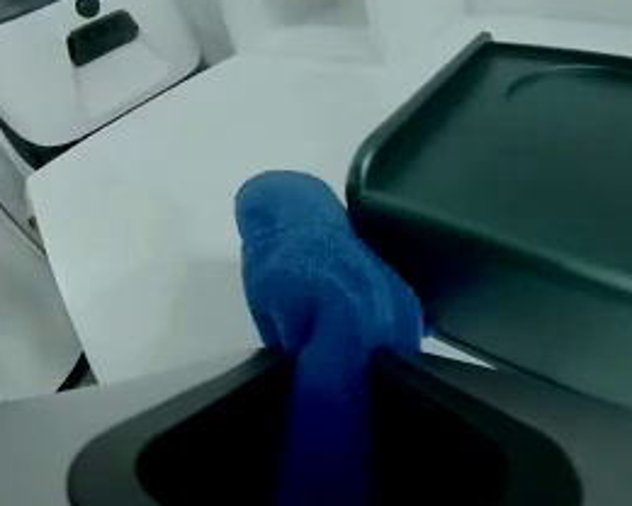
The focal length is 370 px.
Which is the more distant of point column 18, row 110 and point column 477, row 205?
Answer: point column 18, row 110
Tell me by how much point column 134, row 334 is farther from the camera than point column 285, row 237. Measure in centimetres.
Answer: 8.5 cm
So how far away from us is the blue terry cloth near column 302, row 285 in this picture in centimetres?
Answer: 10.8 cm
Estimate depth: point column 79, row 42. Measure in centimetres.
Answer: 62.1 cm
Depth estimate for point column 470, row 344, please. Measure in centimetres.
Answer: 14.0 cm
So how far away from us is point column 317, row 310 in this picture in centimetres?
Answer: 10.6 cm
